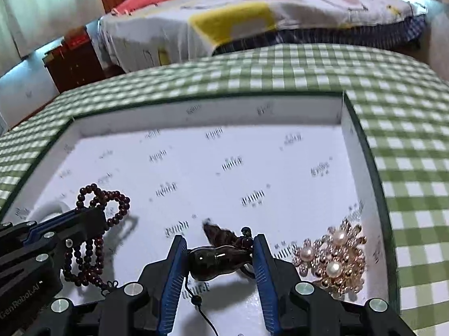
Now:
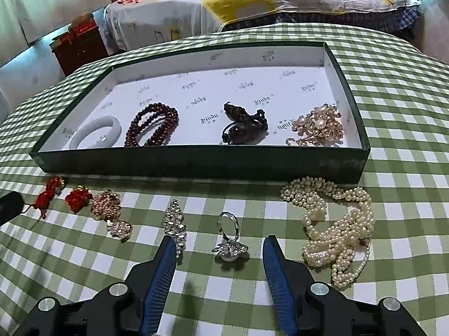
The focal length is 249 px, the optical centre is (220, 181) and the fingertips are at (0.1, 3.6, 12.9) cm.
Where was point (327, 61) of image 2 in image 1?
[346, 117]
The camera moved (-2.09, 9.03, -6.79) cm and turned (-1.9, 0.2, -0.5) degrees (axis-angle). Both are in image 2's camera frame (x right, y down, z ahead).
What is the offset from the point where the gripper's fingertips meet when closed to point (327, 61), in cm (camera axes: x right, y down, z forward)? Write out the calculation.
Match in image 1: (346, 117)
Lens distortion: too large to triangulate
Estimated depth ≈ 25.3 cm
Right of the camera ≈ 12.9 cm
Down from the camera ≈ -14.4 cm
Offset = (right, down, depth) − fingertips = (12.9, -14.4, 25.3) − (0.1, 3.6, 12.9) = (12.8, -18.0, 12.4) cm
Between the fingers? no
